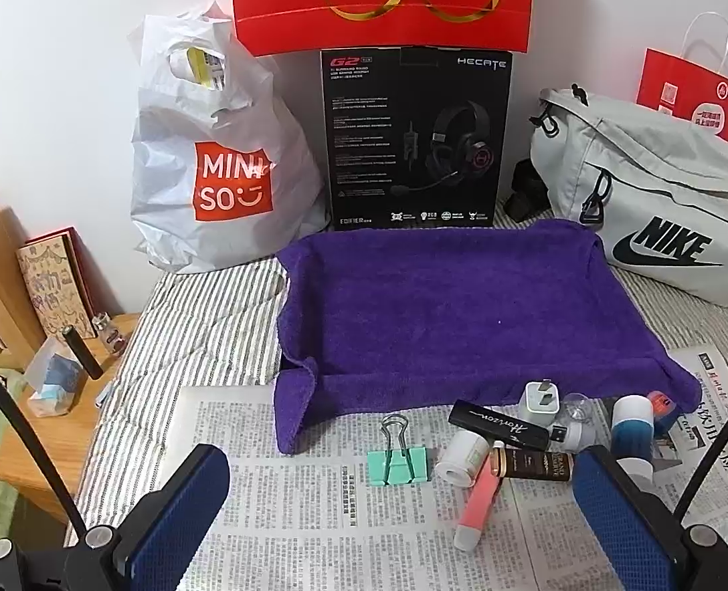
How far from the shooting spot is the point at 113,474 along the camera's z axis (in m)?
0.280

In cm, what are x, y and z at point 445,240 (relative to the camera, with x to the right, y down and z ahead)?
(9.0, -6.3, 45.2)

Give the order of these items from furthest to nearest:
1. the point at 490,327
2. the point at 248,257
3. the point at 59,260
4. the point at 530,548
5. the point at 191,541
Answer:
the point at 59,260
the point at 248,257
the point at 490,327
the point at 530,548
the point at 191,541

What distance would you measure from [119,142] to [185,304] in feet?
1.068

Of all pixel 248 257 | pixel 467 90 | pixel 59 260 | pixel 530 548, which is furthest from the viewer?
pixel 59 260

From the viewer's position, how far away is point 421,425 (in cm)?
30.8

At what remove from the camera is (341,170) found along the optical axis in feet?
1.562

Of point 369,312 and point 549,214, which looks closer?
point 369,312

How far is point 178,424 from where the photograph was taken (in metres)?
0.316

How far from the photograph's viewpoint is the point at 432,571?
21.6 cm

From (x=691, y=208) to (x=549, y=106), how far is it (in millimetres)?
218

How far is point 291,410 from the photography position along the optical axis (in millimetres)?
291

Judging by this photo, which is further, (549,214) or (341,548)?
(549,214)

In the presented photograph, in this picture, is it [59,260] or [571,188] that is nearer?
[571,188]

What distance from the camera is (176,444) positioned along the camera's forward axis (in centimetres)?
30.0

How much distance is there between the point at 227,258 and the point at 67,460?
408mm

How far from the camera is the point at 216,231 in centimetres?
43.5

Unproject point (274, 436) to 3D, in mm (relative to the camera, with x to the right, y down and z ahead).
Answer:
(-73, 110, 308)

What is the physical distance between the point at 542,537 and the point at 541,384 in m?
0.119

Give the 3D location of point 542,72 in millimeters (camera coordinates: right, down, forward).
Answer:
(240, -319, 475)

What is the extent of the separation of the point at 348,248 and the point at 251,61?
0.748 ft

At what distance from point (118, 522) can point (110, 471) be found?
0.163 ft

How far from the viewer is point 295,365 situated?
31.9cm
